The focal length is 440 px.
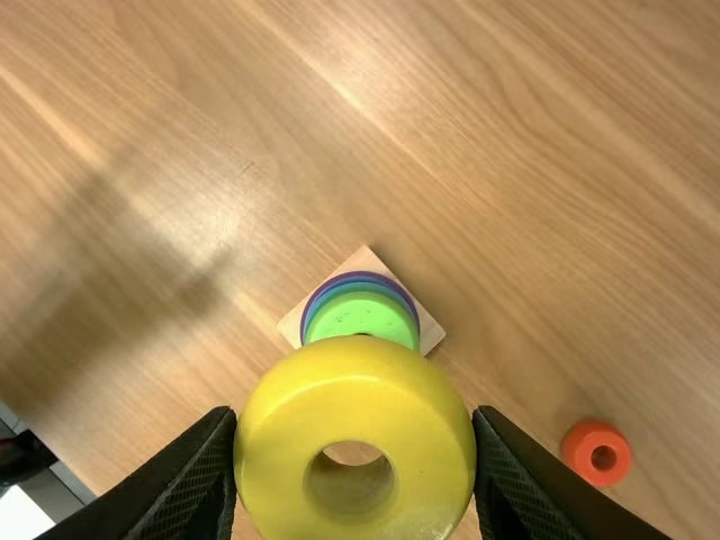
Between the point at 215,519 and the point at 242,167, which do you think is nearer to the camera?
the point at 215,519

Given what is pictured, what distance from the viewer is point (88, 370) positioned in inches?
12.66

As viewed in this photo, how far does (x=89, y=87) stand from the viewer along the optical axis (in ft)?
1.070

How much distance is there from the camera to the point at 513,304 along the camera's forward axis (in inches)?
12.40

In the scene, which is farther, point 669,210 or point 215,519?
point 669,210

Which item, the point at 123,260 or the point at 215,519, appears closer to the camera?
the point at 215,519

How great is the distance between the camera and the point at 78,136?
1.068ft

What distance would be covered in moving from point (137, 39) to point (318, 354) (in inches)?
13.52

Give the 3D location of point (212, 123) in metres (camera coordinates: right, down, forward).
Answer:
(-0.105, -0.111, 0.323)

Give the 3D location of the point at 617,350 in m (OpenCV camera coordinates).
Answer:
(0.190, 0.057, 0.312)

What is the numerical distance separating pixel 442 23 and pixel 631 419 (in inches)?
12.59

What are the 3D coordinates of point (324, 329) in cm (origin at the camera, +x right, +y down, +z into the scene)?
(-1.2, 2.4, 18.7)

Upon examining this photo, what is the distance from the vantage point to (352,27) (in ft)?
1.055

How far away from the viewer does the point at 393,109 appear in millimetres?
320

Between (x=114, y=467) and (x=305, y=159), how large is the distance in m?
0.268

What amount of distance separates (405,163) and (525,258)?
111mm

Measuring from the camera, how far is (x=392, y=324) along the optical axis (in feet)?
0.595

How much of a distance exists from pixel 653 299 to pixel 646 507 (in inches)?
5.89

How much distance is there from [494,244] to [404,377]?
0.256m

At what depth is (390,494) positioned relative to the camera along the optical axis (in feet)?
0.280

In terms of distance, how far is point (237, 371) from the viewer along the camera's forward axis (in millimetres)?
319
